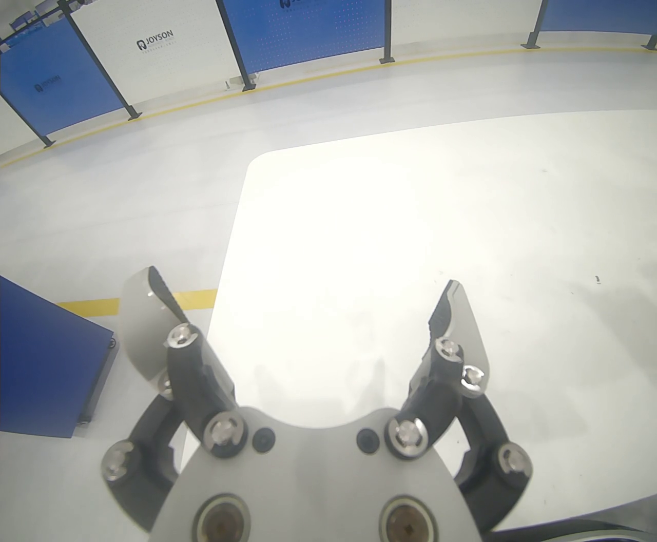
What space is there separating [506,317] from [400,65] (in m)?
3.085

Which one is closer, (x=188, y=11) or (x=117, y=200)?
(x=117, y=200)

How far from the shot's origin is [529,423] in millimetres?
207

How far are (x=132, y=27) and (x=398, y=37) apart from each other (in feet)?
8.839

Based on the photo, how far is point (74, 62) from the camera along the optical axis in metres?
2.425

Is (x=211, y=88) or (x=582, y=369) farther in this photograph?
(x=211, y=88)

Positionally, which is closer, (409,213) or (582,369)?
(582,369)

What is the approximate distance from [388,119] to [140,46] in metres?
2.747

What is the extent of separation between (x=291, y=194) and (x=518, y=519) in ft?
1.583

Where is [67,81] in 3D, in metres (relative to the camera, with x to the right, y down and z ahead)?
(-3.007, -2.263, 2.580)

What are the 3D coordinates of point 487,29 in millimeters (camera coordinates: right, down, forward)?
(1689, -2426, 2220)

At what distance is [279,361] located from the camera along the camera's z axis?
0.278 metres

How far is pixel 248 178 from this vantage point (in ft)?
1.635

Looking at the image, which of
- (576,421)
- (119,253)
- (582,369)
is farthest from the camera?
(119,253)

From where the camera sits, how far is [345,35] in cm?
235.5

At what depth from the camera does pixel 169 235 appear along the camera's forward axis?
4.955 ft

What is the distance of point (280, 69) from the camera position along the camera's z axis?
2.631 metres

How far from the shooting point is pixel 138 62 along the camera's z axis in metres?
2.497

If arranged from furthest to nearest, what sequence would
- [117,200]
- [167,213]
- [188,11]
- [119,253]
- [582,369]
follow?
[188,11]
[117,200]
[167,213]
[119,253]
[582,369]

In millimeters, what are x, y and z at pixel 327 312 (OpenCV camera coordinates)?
(11, 50, 302)

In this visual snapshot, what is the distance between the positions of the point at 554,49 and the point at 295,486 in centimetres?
400.1

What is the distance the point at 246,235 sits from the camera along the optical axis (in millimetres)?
404

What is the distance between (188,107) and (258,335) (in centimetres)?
347.3
